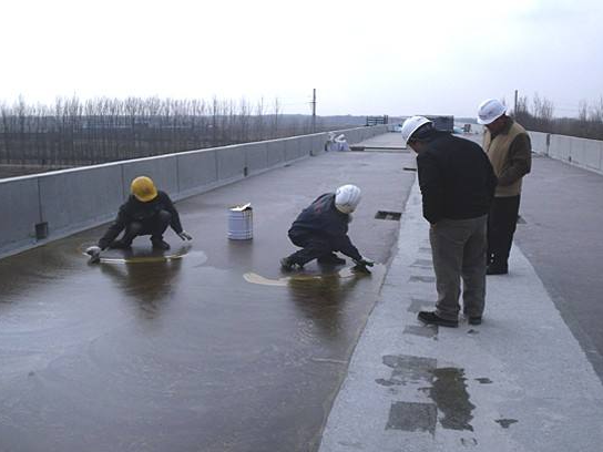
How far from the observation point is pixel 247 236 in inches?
379

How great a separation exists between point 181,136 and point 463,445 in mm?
55983

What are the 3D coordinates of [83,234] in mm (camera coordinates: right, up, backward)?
(-3223, -123, -9978)

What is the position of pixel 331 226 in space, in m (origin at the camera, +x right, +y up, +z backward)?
(0.35, -0.01, -7.66)

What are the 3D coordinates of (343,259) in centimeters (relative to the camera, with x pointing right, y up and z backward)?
(51, -42, -822)

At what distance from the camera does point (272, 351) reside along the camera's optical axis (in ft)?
16.8

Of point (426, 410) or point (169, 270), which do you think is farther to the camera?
point (169, 270)

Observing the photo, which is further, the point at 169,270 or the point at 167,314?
the point at 169,270

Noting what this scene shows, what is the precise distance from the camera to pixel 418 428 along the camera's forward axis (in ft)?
12.5

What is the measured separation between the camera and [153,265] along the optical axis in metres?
8.01

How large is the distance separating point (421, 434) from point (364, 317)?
2240mm

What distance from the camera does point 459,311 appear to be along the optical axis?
19.0 ft

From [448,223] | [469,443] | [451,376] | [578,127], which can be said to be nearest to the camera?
[469,443]

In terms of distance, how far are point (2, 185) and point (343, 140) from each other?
2757 centimetres

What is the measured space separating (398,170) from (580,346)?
17.9 m

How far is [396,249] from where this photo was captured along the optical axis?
29.8 ft

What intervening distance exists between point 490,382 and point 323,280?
2.99 metres

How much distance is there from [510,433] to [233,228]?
20.8ft

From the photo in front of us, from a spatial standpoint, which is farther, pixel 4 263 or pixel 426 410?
pixel 4 263

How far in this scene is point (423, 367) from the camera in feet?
15.6

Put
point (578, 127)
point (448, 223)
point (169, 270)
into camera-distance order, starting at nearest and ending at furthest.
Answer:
1. point (448, 223)
2. point (169, 270)
3. point (578, 127)

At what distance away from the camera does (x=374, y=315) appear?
5.96 meters

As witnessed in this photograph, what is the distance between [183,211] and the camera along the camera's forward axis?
41.3 feet
